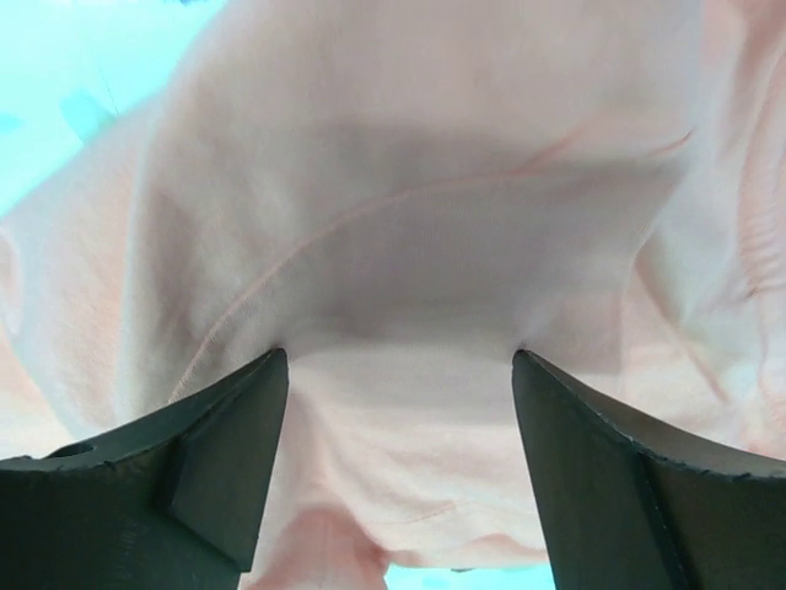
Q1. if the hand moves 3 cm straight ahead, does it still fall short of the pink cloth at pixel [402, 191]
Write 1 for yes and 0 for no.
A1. 0

